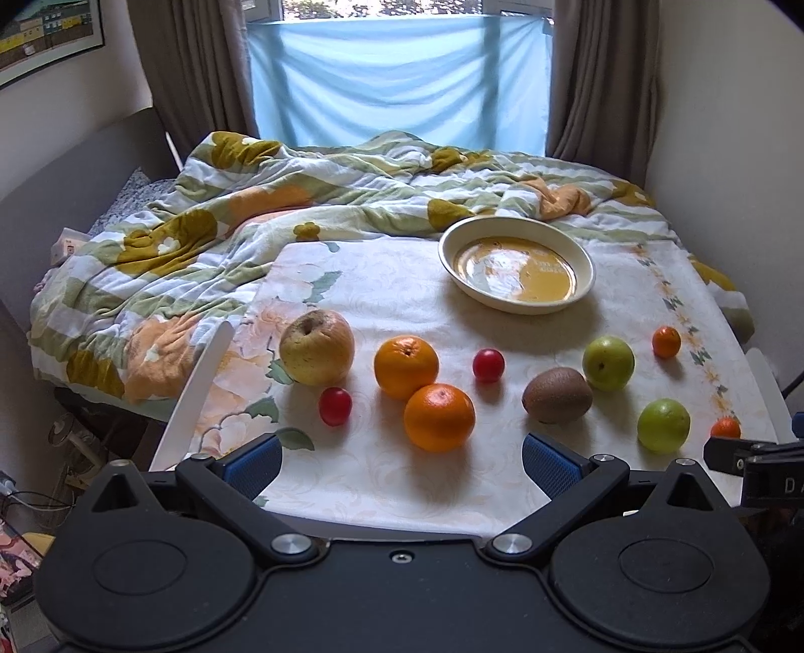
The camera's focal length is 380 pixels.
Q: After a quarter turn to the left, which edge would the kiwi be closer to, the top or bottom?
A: top
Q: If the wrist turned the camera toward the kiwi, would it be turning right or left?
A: right
